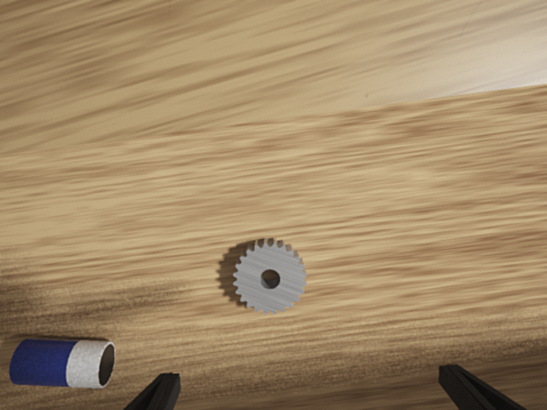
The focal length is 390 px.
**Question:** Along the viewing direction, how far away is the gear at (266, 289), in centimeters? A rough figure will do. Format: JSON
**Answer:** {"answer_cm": 22}

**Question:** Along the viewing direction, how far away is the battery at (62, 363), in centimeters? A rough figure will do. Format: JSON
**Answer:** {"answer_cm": 22}

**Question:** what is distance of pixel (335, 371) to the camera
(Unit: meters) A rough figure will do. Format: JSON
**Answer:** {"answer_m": 0.25}

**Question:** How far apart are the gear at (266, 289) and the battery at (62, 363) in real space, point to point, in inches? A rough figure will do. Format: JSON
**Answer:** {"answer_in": 5}

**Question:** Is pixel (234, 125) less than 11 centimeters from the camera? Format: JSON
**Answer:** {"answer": false}

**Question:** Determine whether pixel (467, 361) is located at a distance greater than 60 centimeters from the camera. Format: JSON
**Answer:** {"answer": false}

